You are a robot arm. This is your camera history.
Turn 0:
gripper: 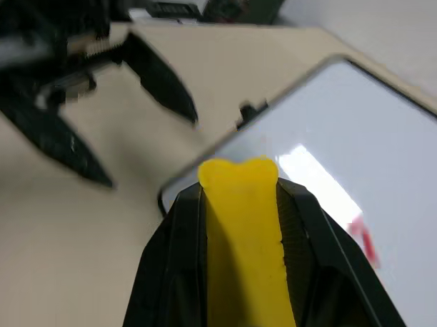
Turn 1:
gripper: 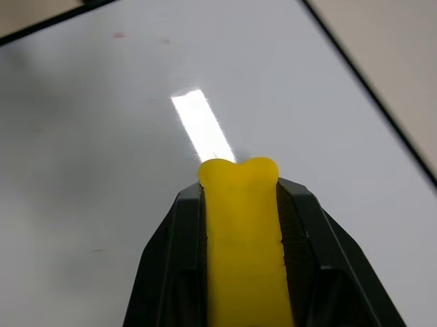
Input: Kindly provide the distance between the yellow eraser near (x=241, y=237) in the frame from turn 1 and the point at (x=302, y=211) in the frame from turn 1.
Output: 2.0 centimeters.
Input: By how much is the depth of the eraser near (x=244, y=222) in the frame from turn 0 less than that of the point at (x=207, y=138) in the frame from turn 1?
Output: 4.2 centimeters.
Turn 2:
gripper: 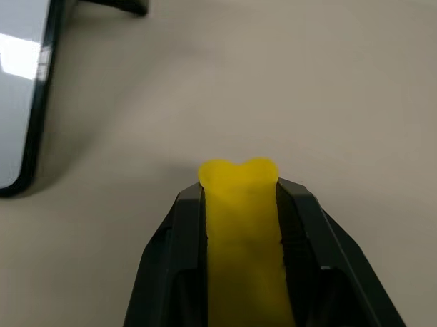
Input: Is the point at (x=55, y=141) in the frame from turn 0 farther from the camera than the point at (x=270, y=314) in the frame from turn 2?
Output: Yes.
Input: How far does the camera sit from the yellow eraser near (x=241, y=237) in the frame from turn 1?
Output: 8.2 centimeters.
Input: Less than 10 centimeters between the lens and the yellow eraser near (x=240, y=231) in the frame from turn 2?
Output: Yes.
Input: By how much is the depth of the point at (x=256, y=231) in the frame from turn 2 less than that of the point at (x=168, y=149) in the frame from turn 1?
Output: 4.6 centimeters.
